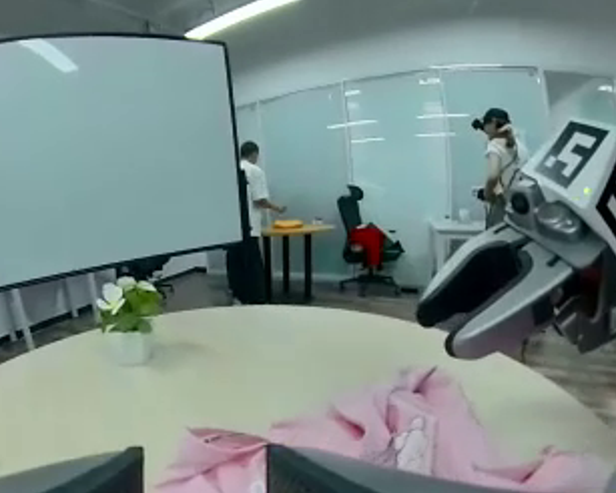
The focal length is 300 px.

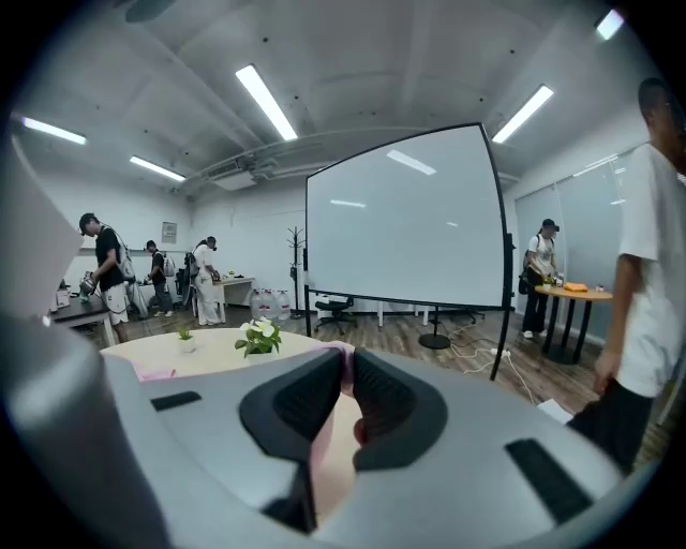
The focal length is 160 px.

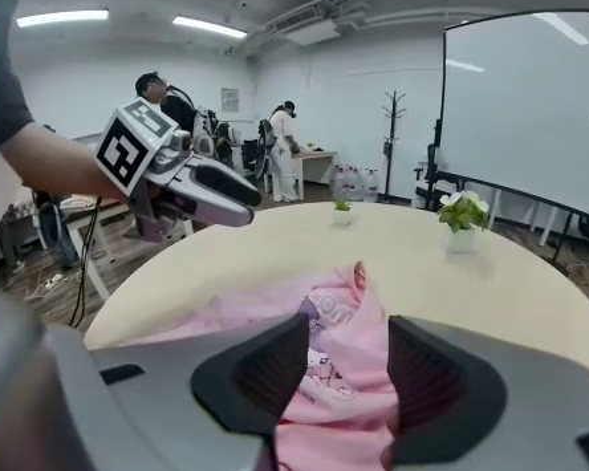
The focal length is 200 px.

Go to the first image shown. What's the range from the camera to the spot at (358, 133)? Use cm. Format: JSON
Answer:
{"answer_cm": 361}
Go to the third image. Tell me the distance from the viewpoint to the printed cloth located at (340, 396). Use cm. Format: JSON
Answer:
{"answer_cm": 17}
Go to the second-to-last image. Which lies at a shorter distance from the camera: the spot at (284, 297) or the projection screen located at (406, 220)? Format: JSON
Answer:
{"answer": "projection screen located at (406, 220)"}
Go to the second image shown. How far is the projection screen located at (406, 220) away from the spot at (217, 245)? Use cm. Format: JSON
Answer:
{"answer_cm": 452}
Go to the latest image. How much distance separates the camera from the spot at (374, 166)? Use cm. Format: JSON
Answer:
{"answer_cm": 298}
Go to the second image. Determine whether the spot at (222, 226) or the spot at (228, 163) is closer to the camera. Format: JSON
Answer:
{"answer": "spot at (228, 163)"}
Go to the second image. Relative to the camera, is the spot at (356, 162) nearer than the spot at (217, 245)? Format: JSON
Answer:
{"answer": true}
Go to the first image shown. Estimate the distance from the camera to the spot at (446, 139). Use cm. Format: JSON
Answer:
{"answer_cm": 334}
